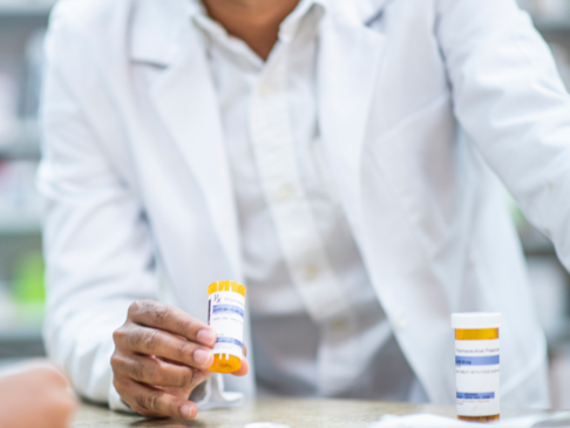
Operator: Hey, how wide's the orange pill bottle at (x=477, y=366)?
Robot: 32 millimeters
Operator: In the real world, how long is the white bottle cap?
Robot: 35 millimeters
Operator: From end to end, how long is the orange pill bottle at (x=477, y=366)?
Robot: 80 millimeters
Operator: Please determine how far apart the white bottle cap at (x=476, y=320) and the orange pill bottle at (x=477, y=366) are.
Robot: 36 millimeters
